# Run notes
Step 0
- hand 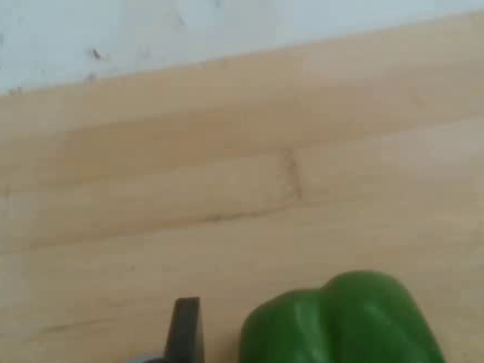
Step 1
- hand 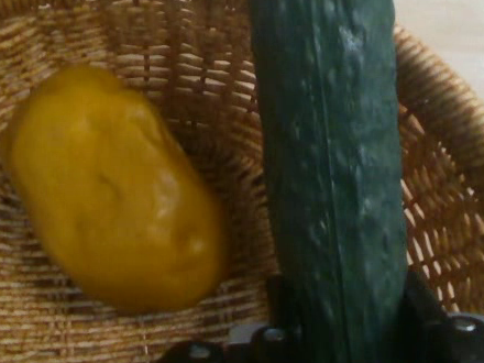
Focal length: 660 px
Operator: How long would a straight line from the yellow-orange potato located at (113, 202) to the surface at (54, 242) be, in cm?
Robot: 2.2 cm
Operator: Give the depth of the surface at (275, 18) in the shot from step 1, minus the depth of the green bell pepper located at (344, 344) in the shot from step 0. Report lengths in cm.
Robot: -3.1 cm
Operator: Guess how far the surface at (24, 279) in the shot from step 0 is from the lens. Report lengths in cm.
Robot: 25.4 cm
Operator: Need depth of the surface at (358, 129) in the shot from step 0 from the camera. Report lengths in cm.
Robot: 26.6 cm
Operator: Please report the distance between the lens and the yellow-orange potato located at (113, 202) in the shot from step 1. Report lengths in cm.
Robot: 20.4 cm
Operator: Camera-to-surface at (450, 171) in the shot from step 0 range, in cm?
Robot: 25.7 cm
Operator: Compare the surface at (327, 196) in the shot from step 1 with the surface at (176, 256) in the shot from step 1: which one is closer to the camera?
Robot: the surface at (327, 196) in the shot from step 1
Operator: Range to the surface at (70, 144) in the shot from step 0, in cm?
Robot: 27.3 cm
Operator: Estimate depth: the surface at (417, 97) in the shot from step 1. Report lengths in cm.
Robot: 20.9 cm
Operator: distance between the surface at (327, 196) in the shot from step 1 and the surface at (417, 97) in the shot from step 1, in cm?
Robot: 7.1 cm
